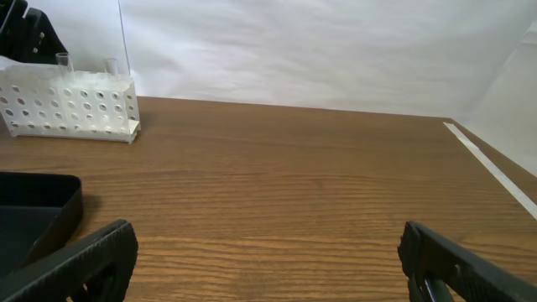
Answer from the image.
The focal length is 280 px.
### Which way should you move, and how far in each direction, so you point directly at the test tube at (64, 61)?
Translate 29.7 cm left and 0.5 cm up.

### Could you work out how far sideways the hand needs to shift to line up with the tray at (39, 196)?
Around 25.7 cm left.

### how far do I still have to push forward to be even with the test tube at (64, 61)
It's 32.7 cm.

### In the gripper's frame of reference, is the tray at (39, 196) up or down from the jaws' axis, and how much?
Move the gripper 11.3 cm down.

